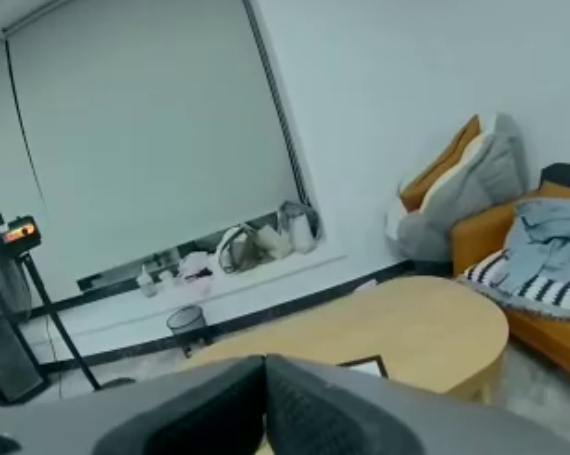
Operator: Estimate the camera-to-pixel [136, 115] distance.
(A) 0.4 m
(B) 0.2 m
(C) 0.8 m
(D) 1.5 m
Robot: D
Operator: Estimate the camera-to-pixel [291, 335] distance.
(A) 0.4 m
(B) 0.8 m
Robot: B
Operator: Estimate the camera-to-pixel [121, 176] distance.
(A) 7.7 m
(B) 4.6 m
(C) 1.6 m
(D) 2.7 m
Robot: C
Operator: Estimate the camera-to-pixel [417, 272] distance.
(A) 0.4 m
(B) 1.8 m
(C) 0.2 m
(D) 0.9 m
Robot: B
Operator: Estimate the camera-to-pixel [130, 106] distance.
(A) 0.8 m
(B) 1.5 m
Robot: B
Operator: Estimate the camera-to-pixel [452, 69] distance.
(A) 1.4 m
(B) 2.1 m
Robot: A
